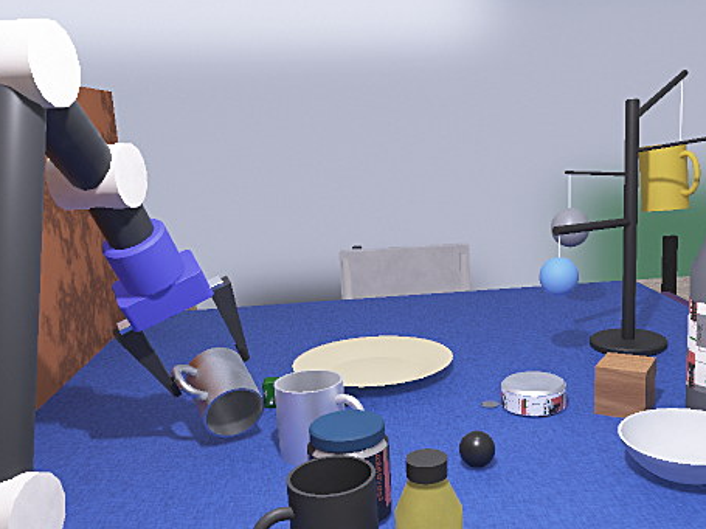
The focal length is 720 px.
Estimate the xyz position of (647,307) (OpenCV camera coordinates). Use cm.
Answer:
(57.9, 8.6, 136.8)

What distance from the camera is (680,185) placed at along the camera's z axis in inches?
46.04

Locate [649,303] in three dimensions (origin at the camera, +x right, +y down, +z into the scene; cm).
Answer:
(59.7, 7.8, 140.2)

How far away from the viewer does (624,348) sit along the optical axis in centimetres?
109.2

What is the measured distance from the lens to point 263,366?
118.1cm

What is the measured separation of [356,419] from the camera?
0.693 metres

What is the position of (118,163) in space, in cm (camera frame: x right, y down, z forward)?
(-21.2, -9.1, 69.5)

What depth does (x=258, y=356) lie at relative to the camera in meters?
1.241

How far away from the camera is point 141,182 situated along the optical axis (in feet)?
2.418

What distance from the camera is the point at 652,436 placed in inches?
30.42

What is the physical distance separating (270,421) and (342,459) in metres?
0.389

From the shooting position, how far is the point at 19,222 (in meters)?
0.524

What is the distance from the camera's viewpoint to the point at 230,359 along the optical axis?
91.0 centimetres
